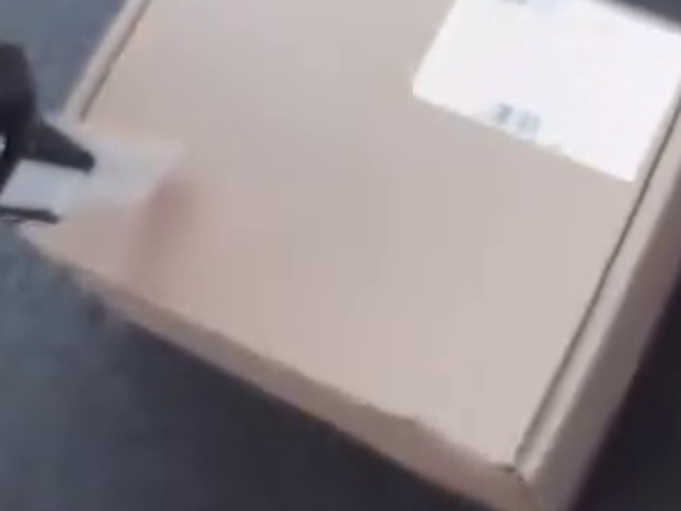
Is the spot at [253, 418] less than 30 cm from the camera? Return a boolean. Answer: false
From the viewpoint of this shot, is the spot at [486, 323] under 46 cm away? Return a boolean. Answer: true
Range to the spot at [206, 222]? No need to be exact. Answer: approximately 36 cm
